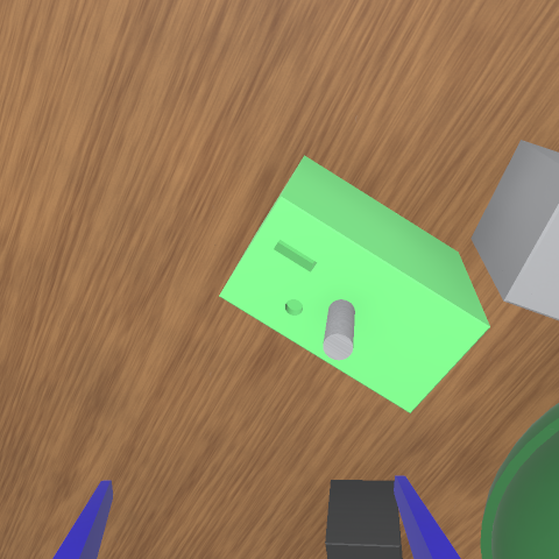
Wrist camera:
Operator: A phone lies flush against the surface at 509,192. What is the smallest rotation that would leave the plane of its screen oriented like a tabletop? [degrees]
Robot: About 90 degrees
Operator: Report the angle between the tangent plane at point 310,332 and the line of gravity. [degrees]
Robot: About 90 degrees
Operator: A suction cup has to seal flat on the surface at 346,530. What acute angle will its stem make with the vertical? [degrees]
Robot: About 90 degrees
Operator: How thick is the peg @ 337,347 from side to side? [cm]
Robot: About 1 centimeter
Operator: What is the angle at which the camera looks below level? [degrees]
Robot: About 66 degrees
